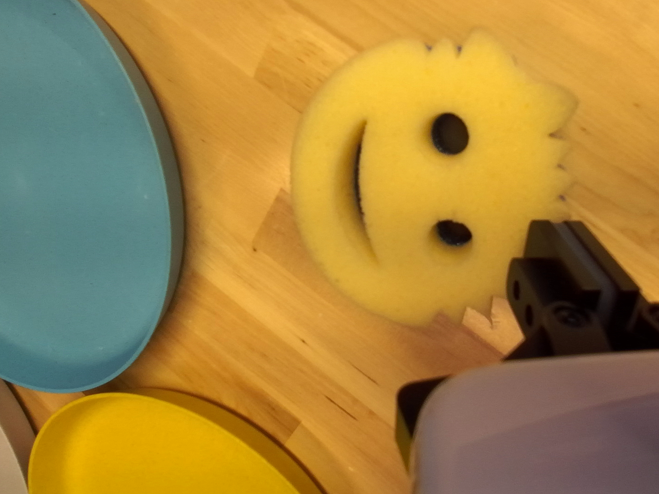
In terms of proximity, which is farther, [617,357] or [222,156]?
[222,156]

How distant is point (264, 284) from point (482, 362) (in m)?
0.114

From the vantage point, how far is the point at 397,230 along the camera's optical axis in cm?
17.7

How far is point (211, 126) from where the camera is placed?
0.795ft

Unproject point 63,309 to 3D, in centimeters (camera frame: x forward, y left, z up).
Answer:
(31.8, 16.6, -4.0)

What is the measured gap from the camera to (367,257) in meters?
0.185

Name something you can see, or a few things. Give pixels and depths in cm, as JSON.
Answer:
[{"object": "sponge", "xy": [405, 188], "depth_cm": 17.2}]

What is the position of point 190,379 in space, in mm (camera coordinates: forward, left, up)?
(295, 82, -79)

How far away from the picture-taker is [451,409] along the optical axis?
2.84 inches

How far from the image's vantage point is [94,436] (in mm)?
339

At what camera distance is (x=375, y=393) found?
0.804 ft

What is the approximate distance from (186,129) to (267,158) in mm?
47

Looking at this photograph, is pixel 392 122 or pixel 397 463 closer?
pixel 392 122

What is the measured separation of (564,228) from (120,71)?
8.73 inches

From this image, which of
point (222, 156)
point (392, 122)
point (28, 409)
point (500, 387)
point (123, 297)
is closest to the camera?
point (500, 387)

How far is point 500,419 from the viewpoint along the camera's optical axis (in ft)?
0.225

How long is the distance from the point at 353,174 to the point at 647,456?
0.136 metres

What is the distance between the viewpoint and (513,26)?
7.01 inches
